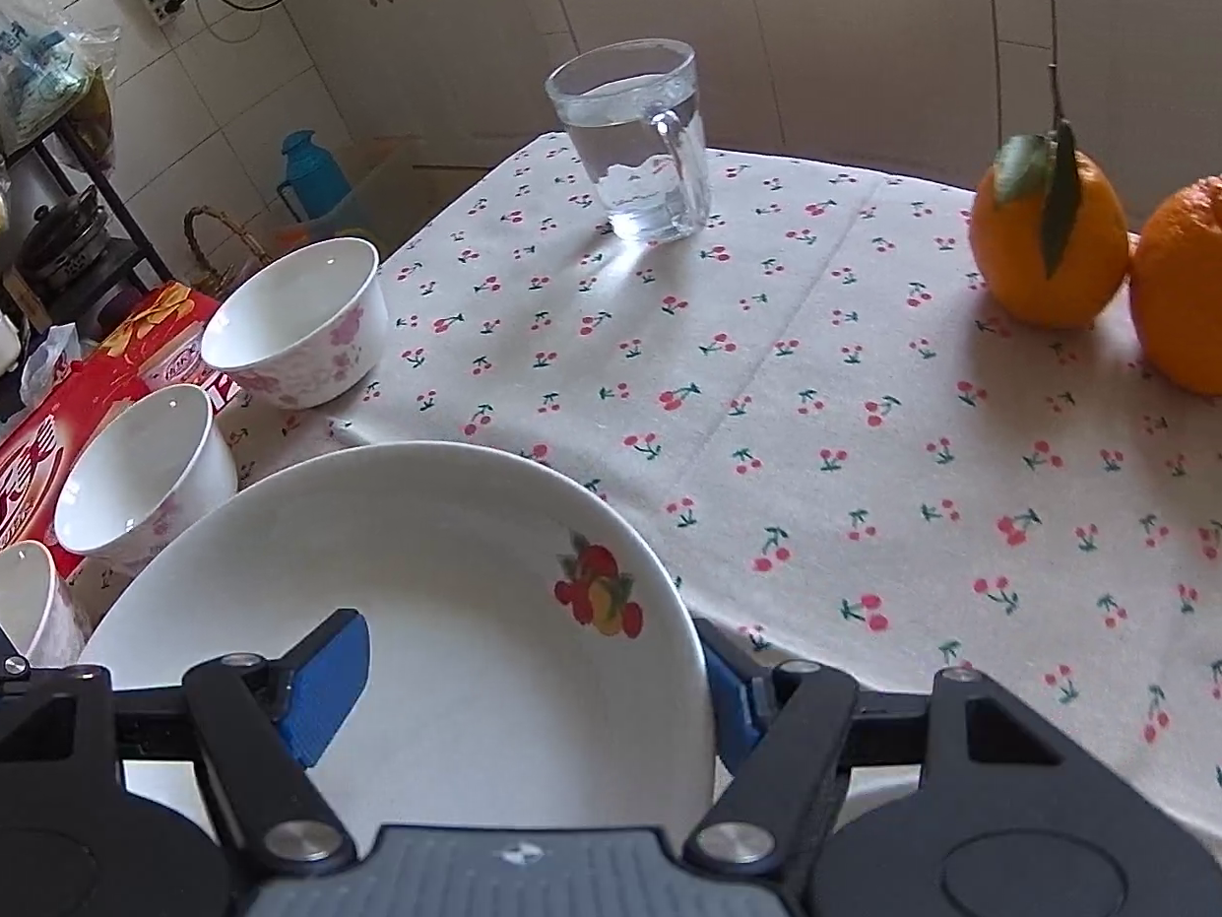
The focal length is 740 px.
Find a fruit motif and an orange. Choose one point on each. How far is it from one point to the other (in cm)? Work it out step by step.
Fruit motif: pixel (593, 585), depth ~ 13.9 cm
Orange: pixel (1068, 296), depth ~ 22.9 cm
Difference in the image plane ~ 22.4 cm
Depth difference = 22.9 - 13.9 = 9.0 cm
Distance = sqrt(difference in the image plane**2 + depth difference**2) = sqrt(22.4**2 + 9.0**2) = 24.1 cm
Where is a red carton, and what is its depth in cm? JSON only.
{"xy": [7, 500], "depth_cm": 53.2}
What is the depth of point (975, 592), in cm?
20.7
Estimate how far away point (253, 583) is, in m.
0.17
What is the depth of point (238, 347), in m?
0.40
